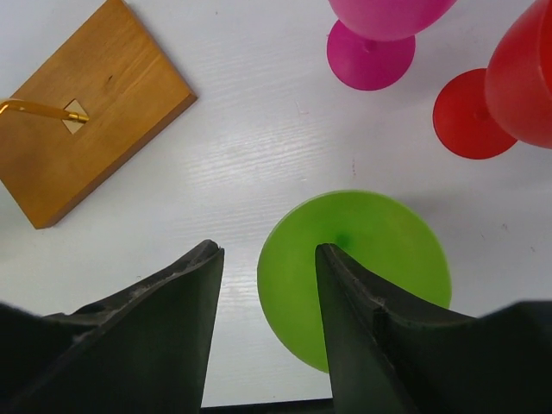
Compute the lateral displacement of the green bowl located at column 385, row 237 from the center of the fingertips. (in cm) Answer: 5.3cm to the right
